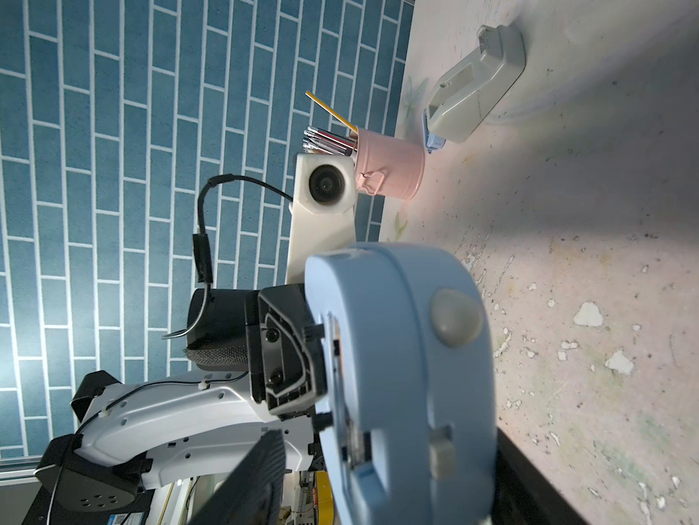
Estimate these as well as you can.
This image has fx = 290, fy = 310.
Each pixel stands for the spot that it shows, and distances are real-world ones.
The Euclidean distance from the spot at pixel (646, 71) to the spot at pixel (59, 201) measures 79.8 centimeters.
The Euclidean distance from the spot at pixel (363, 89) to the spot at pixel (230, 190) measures 34.0 centimeters.
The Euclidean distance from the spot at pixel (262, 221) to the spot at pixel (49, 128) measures 35.4 centimeters.
